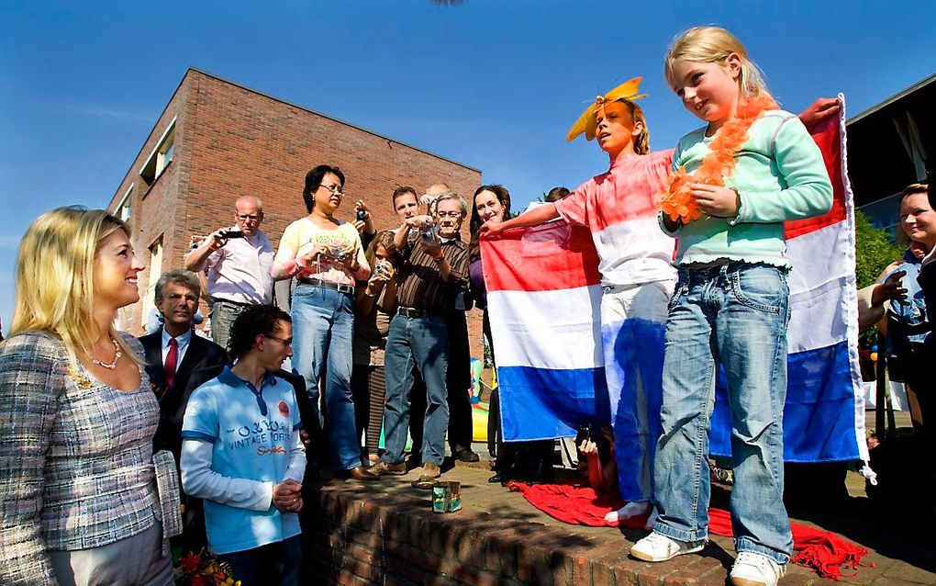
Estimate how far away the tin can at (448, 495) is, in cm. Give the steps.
Endpoints: (446, 481), (446, 513)
True span ~ 18.2 cm
Apparent span = 513 - 481 = 32 px
Focal length ~ 570 px
Depth = focal length * true span / apparent span = 570 * 18.2 / 32 = 324.2 cm
